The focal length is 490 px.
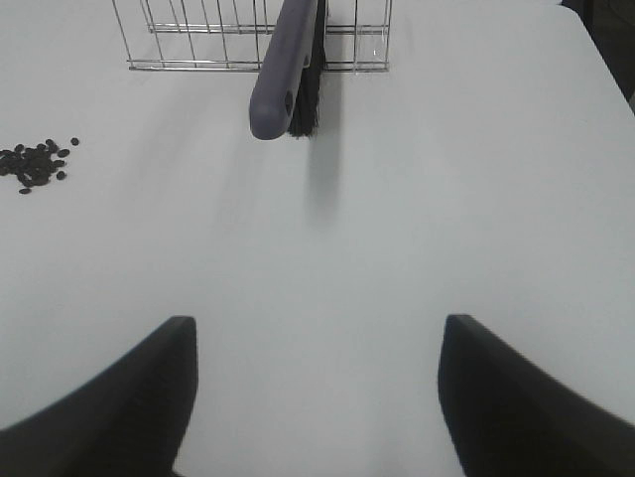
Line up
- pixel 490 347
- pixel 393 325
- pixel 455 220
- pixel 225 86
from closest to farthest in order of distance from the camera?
pixel 490 347 → pixel 393 325 → pixel 455 220 → pixel 225 86

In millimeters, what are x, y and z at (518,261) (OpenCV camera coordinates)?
(162, 33, 404)

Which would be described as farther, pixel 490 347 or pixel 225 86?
pixel 225 86

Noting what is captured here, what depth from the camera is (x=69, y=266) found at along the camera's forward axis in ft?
1.323

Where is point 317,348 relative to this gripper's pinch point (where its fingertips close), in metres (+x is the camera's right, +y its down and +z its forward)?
(0.000, 0.060, 0.238)

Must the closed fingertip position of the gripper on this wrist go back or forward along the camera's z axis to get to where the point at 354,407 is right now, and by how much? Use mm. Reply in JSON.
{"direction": "forward", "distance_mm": 212}

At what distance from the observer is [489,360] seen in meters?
0.094

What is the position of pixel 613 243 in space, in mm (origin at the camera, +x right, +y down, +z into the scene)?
(245, 19, 415)

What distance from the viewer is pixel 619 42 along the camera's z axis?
194.9cm

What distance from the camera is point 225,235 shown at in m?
0.422

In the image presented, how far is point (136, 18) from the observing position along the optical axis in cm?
63.7

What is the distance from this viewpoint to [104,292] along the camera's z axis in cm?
38.8

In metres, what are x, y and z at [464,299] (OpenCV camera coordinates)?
(0.113, 0.060, 0.382)

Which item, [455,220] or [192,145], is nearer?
[455,220]

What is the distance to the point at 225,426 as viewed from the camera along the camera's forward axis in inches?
12.84

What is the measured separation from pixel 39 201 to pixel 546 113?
1.634ft

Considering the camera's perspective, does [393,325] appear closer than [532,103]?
Yes

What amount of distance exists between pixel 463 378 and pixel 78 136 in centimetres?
49.1

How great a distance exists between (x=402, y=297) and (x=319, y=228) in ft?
0.305

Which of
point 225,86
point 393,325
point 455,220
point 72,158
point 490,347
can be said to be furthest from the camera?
point 225,86

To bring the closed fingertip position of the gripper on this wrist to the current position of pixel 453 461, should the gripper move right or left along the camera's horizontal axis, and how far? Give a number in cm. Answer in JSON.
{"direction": "right", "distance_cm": 8.4}

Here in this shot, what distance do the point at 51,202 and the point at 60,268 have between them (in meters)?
0.076

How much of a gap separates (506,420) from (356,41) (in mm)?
564

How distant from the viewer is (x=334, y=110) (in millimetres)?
525

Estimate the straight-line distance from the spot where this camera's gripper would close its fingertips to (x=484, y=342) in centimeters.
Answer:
3.9

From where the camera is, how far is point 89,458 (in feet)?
0.213

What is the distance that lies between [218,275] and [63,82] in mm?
322
